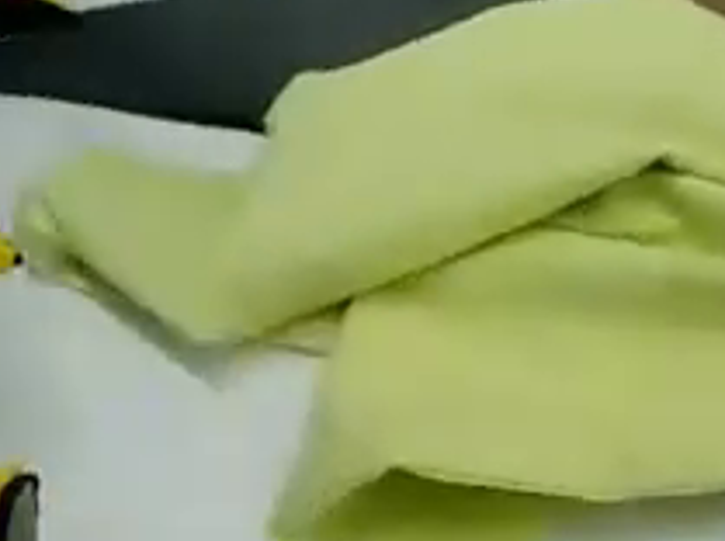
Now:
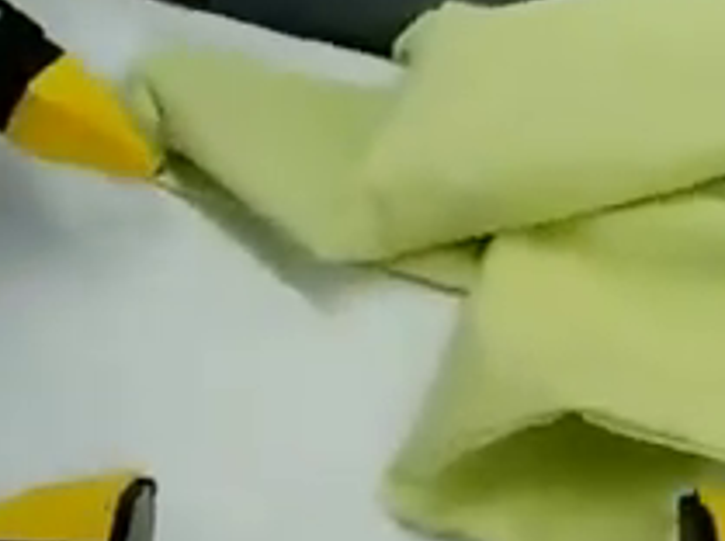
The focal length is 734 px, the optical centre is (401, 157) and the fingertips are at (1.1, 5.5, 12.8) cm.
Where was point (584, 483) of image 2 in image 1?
[449, 524]
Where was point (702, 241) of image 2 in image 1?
[546, 275]
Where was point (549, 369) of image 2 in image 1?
[396, 423]
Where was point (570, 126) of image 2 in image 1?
[406, 187]
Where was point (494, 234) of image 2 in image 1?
[352, 296]
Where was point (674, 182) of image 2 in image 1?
[515, 220]
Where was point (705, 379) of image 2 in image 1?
[547, 415]
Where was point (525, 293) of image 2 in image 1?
[377, 351]
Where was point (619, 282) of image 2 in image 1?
[466, 329]
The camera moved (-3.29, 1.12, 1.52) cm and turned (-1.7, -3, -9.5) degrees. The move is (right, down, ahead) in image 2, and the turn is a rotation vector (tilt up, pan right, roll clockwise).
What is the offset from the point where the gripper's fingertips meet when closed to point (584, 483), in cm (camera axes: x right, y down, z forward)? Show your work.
Match in image 1: (449, 524)
Lens distortion: too large to triangulate
Estimated depth ≈ 13.5 cm
Right of the camera ≈ 3.7 cm
Down from the camera ≈ 6.6 cm
From the fingertips = (right, down, depth) - fingertips = (3.7, 6.6, 13.5) - (1.1, 5.5, 12.8) = (2.6, 1.1, 0.7) cm
Would closing now pinch that exact spot? maybe
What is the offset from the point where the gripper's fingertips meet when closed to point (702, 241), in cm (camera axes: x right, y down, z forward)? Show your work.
Match in image 1: (546, 275)
Lens distortion: too large to triangulate
Estimated depth ≈ 16.8 cm
Right of the camera ≈ 7.3 cm
Down from the camera ≈ 2.0 cm
From the fingertips = (right, down, depth) - fingertips = (7.3, 2.0, 16.8) - (1.1, 5.5, 12.8) = (6.2, -3.5, 4.0) cm
Would closing now pinch that exact spot? no
